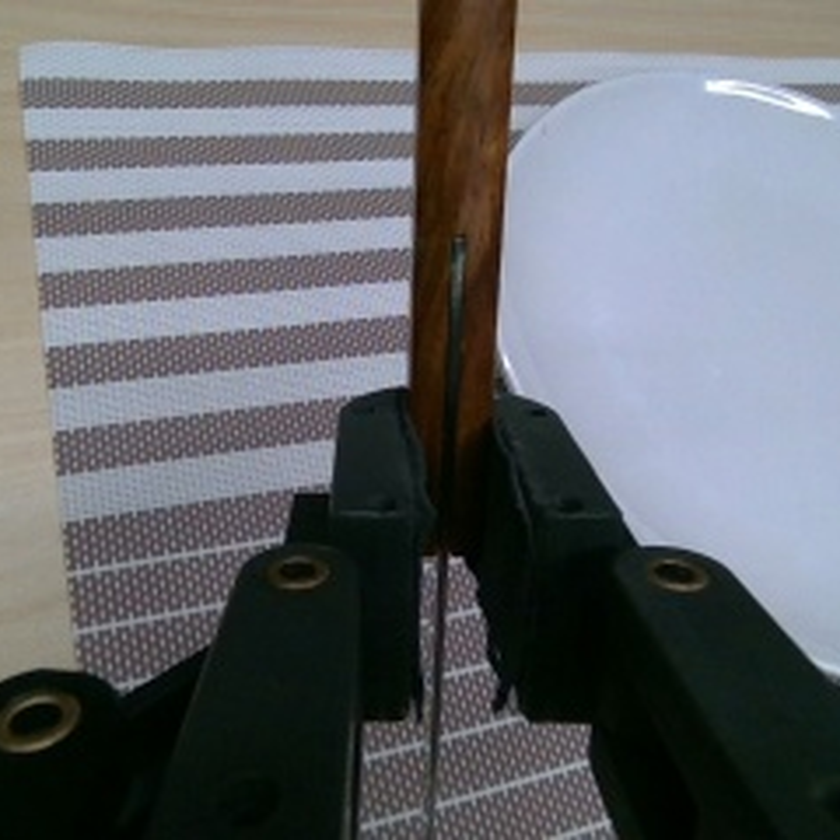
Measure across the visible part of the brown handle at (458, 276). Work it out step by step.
Real span: about 1.0 cm
Edge pixels: (415, 275), (499, 278)
Apparent span = sqrt((499 - 415)^2 + (278 - 275)^2) = 84 px
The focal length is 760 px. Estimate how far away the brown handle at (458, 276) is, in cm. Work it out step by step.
Depth = focal length * real span / apparent span = 760 * 1.0 / 84 = 9.0 cm
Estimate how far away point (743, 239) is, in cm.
24.6
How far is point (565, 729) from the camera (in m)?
0.172
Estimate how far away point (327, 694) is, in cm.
5.7
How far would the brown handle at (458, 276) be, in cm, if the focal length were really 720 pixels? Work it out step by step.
Depth = focal length * real span / apparent span = 720 * 1.0 / 84 = 8.6 cm
